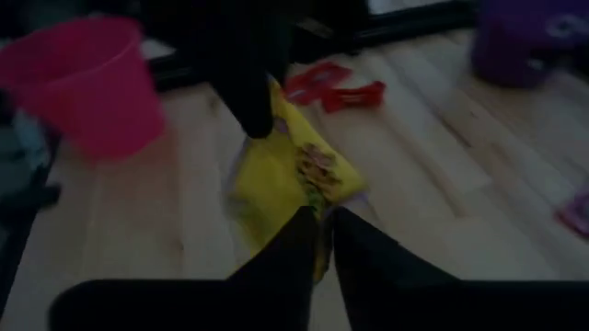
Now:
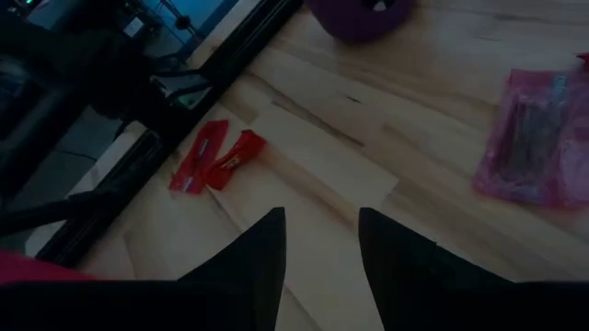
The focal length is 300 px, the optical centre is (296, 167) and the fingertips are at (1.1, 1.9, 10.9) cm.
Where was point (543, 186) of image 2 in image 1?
out of view
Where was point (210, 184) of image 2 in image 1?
[323, 103]
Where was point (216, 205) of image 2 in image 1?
[317, 122]
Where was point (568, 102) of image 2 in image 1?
out of view
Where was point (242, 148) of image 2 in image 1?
[371, 92]
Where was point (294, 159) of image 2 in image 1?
[406, 127]
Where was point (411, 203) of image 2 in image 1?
[499, 200]
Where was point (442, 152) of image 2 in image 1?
[534, 181]
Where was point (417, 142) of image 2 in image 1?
[514, 164]
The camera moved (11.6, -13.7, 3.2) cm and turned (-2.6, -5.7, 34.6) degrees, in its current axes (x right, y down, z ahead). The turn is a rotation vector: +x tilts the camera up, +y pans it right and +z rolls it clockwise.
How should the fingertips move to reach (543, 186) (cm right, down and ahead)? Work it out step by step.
Same point in image 1: out of view, so can't triangulate
Estimated depth ≈ 20.2 cm
Right of the camera ≈ 16.9 cm
Down from the camera ≈ 1.3 cm
Offset = (right, down, depth) - fingertips = (16.9, 1.3, 20.2) - (1.1, 1.9, 10.9) = (15.8, -0.6, 9.3) cm
Between the fingers? no
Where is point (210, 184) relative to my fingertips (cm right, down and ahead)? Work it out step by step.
Same point in image 1: (323, 103)
Lens distortion: small
With the camera's turn undone = (323, 103) rotated by (2.6, 5.7, -34.6) degrees = (306, 76)
Disparity in y = 76 - 184 = -108 px
Pixels from centre = 76 - 167 = -91 px
Depth = (focal length * move down - pixels from centre * move ahead) / disparity = (300 * (-13.7) - (-91) * 3.2) / (-108) = (-4110 - (-291.2)) / (-108) = -3818.8 / (-108) = 35.4 cm
Right of the camera = (x - centre x) * depth / focal length = (210 - 296) * 35.4 / 300 = -10.1 cm
Down from the camera = (y - centre y) * depth / focal length = (184 - 167) * 35.4 / 300 = 2.0 cm
Offset = (right, down, depth) - fingertips = (-10.1, 2.0, 35.4) - (1.1, 1.9, 10.9) = (-11.2, 0.1, 24.5) cm
Between the fingers? no
